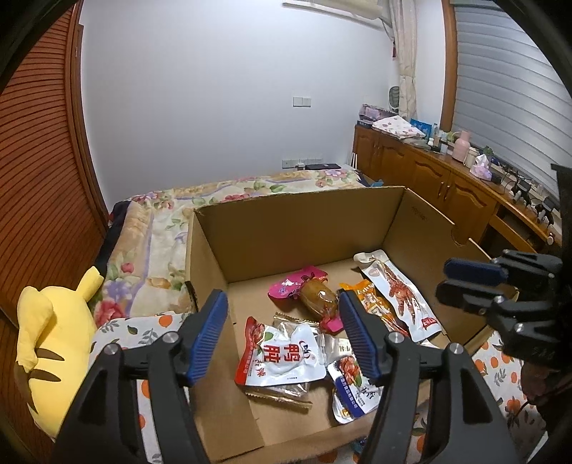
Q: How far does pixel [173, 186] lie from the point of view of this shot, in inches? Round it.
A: 69 inches.
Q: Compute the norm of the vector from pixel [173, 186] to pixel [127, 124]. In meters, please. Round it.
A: 0.74 meters.
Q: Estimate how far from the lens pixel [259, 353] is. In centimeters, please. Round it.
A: 19 centimeters.
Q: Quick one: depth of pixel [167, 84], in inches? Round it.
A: 48 inches.
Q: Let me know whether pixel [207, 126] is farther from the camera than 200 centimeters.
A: No.
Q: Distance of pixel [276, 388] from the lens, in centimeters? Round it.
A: 17 centimeters.
